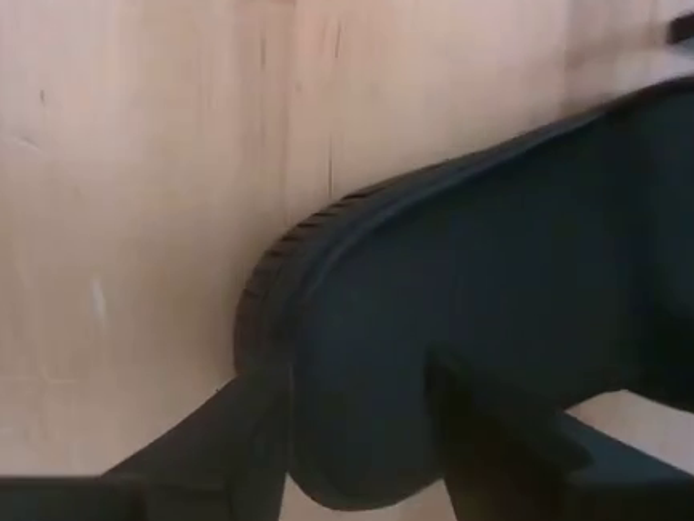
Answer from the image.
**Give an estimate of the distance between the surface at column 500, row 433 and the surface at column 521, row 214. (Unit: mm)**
approximately 109 millimetres

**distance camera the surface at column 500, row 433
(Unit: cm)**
approximately 7.4 centimetres

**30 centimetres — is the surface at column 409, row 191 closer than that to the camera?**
yes

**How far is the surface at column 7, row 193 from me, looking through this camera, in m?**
approximately 0.116 metres

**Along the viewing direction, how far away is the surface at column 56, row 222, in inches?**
approximately 4.8 inches

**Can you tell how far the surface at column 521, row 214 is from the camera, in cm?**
approximately 17.0 centimetres

